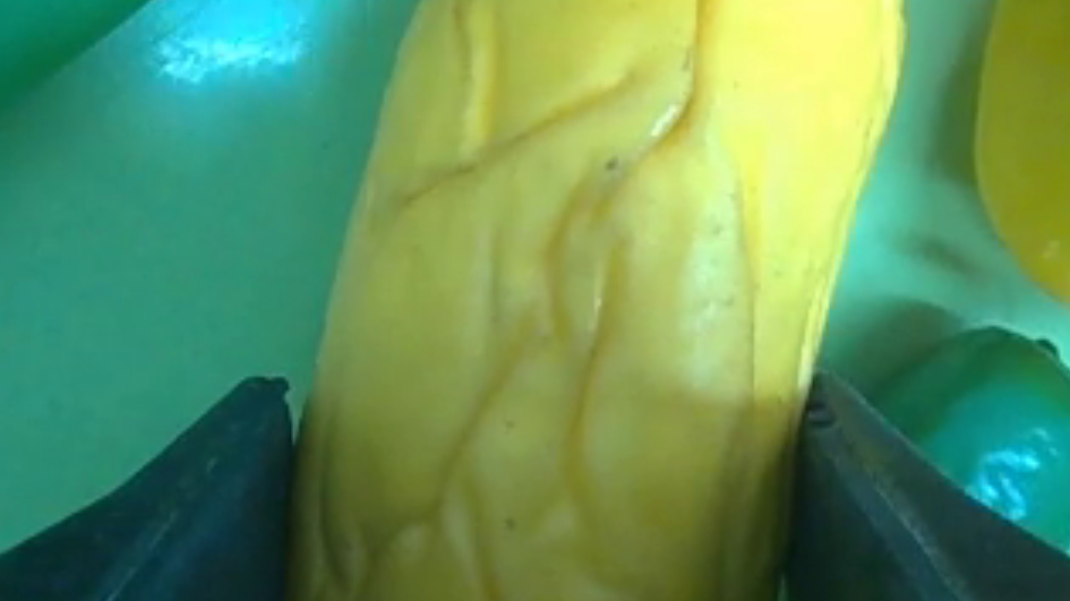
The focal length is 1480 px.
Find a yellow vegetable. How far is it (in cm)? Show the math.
Location: (633, 117)
Edge pixels: (319, 350), (789, 460)
Size in the image = √((789 − 319)² + (460 − 350)²) = 483 px
Real size ≈ 4.2 cm
Distance from the camera = focal length × real size / size in the image = 1480 × 4.2 / 483 = 12.9 cm
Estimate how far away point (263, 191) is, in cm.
16.0
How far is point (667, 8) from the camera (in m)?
0.121
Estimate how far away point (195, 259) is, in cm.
15.9
